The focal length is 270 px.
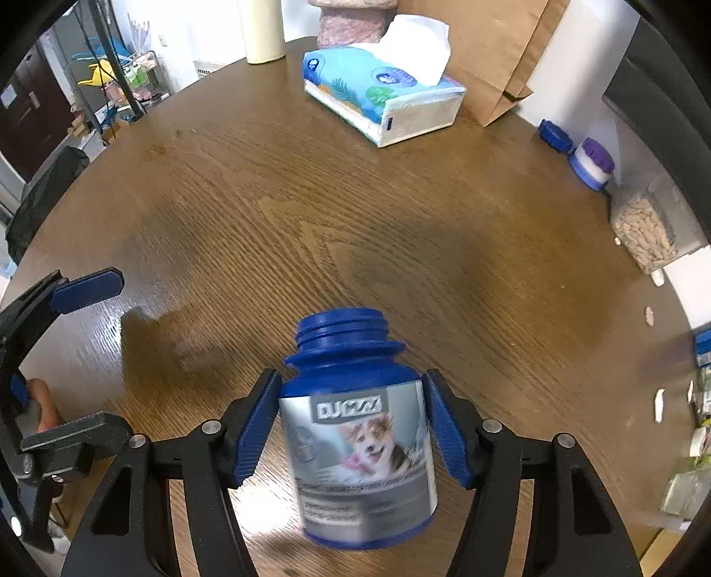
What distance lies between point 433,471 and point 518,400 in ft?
0.309

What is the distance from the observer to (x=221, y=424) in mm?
77

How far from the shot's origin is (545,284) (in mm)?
177

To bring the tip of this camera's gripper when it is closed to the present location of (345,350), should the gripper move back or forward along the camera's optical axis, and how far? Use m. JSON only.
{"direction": "back", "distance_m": 0.030}

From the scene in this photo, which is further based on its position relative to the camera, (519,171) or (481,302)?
(519,171)

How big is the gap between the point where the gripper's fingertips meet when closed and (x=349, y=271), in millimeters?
71

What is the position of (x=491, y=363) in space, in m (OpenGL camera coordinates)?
(0.090, -0.040, -0.157)

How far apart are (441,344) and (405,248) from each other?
6.8cm

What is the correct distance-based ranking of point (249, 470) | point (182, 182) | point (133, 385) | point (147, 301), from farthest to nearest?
point (182, 182) > point (147, 301) > point (133, 385) > point (249, 470)

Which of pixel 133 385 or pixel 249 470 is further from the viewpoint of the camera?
pixel 133 385

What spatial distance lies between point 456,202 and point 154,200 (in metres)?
0.267

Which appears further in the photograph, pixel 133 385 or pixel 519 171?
pixel 519 171

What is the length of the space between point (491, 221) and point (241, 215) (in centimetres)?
19.5

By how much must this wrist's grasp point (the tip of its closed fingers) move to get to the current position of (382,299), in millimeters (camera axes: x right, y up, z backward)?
(18, 38, -39)

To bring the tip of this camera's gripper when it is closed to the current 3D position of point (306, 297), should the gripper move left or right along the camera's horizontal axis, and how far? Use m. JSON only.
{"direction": "left", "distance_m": 0.028}

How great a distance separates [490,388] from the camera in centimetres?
15.1

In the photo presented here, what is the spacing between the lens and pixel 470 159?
216 millimetres

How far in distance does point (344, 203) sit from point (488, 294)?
0.122 m

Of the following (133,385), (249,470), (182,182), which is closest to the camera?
(249,470)

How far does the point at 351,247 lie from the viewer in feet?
0.587

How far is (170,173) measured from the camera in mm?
203

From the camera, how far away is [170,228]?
0.596 feet

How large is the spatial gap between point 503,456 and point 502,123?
1.175ft

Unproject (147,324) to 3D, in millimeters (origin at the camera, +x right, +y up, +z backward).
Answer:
(-147, -16, -156)

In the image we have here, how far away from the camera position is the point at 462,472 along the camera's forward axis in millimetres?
65

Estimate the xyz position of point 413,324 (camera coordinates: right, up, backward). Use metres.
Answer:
(0.038, -0.014, -0.164)

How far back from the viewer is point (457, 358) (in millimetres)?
157
